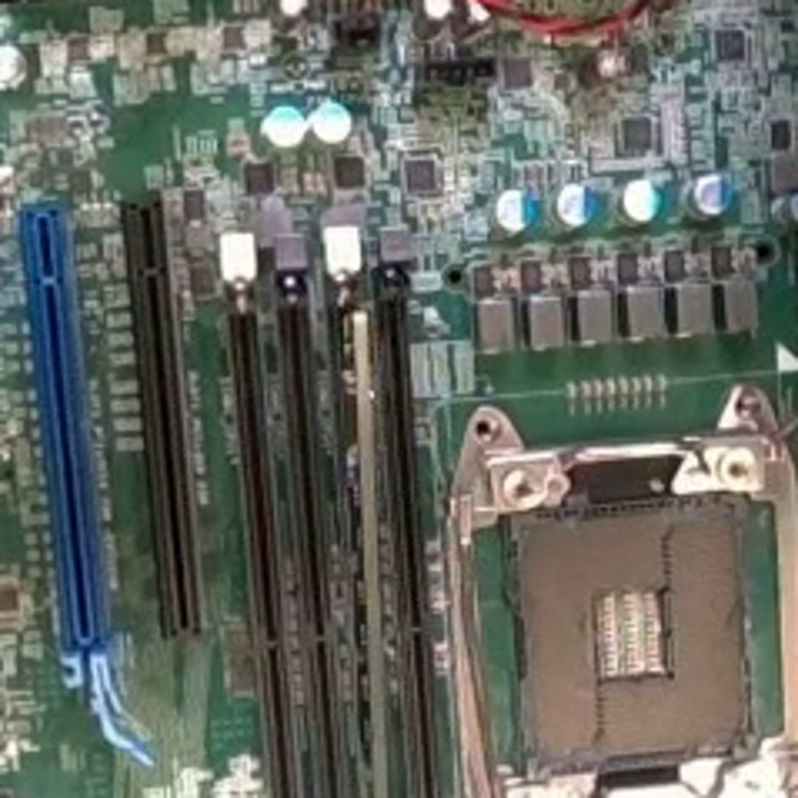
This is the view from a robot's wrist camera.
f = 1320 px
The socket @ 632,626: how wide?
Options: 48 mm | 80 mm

48 mm

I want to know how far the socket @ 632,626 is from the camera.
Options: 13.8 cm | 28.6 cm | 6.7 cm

28.6 cm

